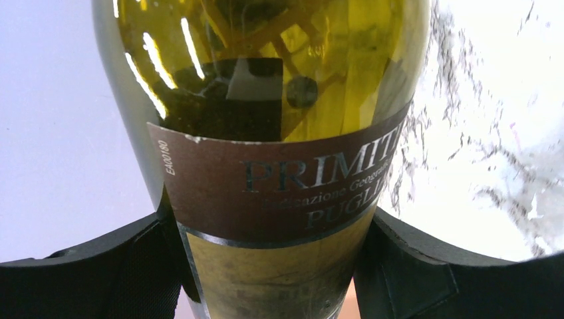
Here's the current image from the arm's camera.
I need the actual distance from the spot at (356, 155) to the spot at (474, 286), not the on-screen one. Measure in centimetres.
3.1 centimeters
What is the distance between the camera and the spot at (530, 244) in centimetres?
21.7 centimeters
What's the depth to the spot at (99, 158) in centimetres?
55.9 centimeters
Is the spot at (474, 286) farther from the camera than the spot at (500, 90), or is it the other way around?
The spot at (500, 90)
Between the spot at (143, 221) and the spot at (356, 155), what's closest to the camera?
The spot at (356, 155)
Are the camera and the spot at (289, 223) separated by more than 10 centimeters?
No
